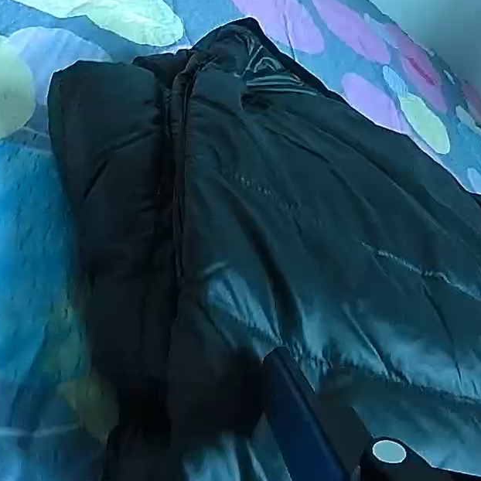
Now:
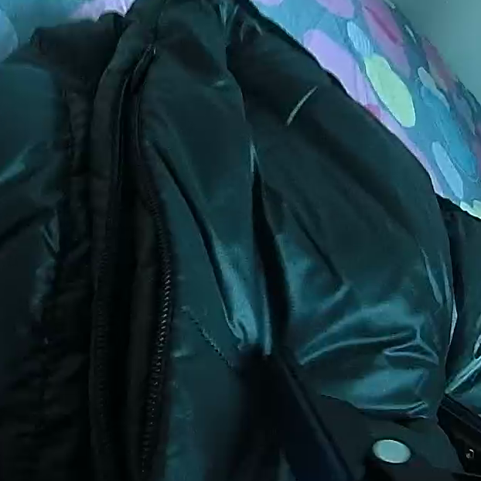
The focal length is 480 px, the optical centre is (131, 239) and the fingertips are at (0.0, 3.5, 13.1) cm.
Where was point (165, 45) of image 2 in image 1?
[212, 62]
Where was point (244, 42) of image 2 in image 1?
[263, 70]
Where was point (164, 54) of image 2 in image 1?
[218, 69]
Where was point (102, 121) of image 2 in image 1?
[175, 101]
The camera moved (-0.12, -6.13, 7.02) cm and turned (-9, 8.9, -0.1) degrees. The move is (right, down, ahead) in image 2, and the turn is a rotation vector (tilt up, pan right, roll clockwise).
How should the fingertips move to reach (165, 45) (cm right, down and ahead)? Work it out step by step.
Same point in image 1: (212, 62)
Lens distortion: too large to triangulate
Estimated depth ≈ 13.7 cm
Right of the camera ≈ 1.0 cm
Down from the camera ≈ -5.9 cm
Offset = (right, down, depth) − fingertips = (1.0, -5.9, 13.7) − (0.0, 3.5, 13.1) = (1.0, -9.4, 0.6) cm
Is that point where the fingertips would close? no
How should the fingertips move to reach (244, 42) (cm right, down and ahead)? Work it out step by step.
Same point in image 1: (263, 70)
Lens distortion: too large to triangulate
Estimated depth ≈ 16.3 cm
Right of the camera ≈ 4.2 cm
Down from the camera ≈ -7.2 cm
Offset = (right, down, depth) − fingertips = (4.2, -7.2, 16.3) − (0.0, 3.5, 13.1) = (4.2, -10.7, 3.2) cm
Is that point where the fingertips would close? no
